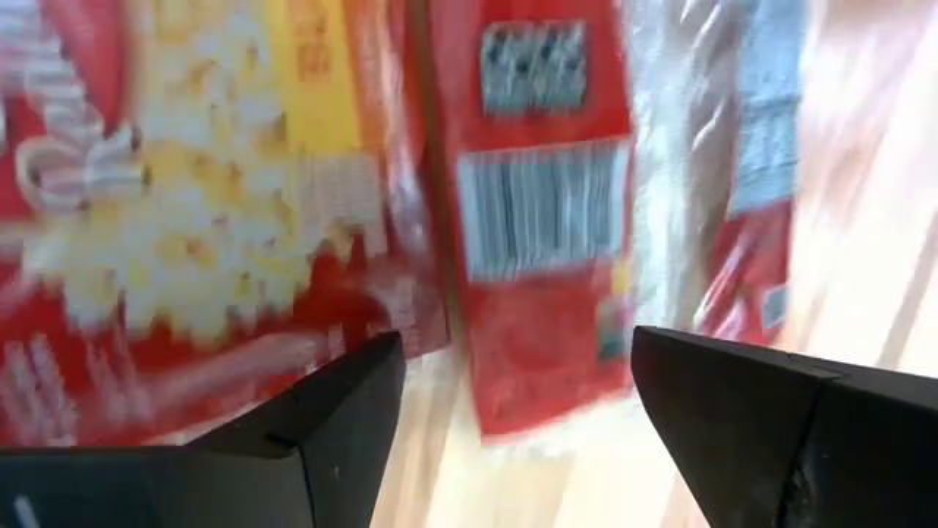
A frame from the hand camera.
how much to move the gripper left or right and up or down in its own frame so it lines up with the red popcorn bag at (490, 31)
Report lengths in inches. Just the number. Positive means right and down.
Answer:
(-0.3, -2.7)
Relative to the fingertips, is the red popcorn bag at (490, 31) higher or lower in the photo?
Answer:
higher
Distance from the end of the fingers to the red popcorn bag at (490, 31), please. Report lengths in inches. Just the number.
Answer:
2.8
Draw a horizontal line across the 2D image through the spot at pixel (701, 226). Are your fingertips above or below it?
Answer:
below
